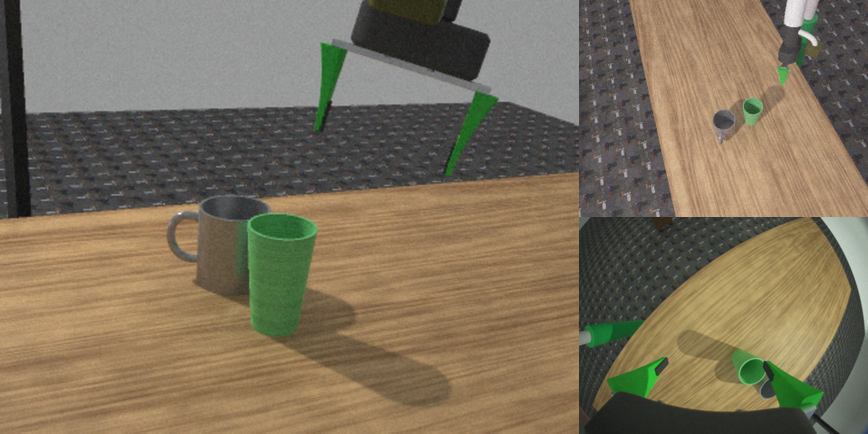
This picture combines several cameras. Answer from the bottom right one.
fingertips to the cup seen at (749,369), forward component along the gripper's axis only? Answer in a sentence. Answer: The forward offset of the cup seen at (749,369) from the gripper's fingertips along the gripper's axis is 17.0 cm.
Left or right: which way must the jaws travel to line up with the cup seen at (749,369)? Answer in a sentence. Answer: To grasp the cup seen at (749,369), the jaws have to slide right.
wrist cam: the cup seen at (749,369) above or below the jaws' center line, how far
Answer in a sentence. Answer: The gripper's vertical error to the cup seen at (749,369), expressed in its own frame, is 11.8 cm down.
